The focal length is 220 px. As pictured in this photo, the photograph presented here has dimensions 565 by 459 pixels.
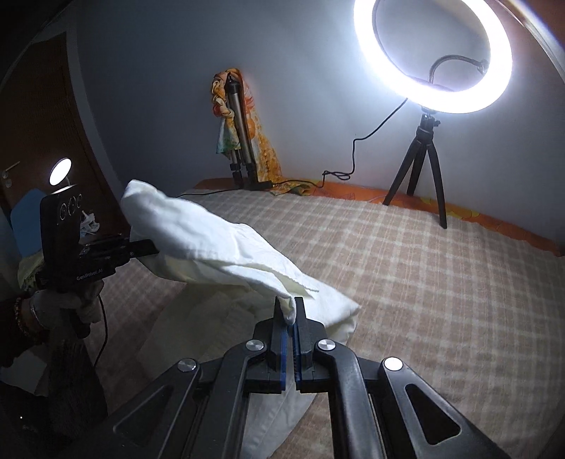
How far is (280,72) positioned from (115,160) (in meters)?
1.542

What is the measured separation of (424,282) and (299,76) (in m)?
0.471

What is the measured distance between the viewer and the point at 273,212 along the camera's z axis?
478mm

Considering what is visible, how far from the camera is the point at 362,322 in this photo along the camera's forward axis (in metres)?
0.255

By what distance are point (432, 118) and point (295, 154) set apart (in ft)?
1.178

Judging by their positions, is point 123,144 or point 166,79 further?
point 123,144

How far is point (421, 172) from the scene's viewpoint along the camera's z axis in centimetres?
40.1

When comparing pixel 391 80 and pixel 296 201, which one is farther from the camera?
pixel 296 201

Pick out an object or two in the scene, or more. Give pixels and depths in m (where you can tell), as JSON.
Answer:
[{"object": "checked bedcover", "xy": [442, 283], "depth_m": 0.264}, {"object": "lit ring light", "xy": [433, 52]}]

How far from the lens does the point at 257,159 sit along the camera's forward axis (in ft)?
1.817

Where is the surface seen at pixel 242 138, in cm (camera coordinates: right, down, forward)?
(-11.2, -27.7, 52.1)

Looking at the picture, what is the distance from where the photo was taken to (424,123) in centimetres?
28.0

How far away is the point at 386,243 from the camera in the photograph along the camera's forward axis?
345 millimetres

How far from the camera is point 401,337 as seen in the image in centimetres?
22.7

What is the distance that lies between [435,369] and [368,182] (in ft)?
1.412

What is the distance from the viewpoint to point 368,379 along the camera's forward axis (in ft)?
0.205

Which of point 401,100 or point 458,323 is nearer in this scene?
point 458,323

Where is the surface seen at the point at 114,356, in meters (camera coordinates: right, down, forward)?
(-0.308, 0.202, 0.267)
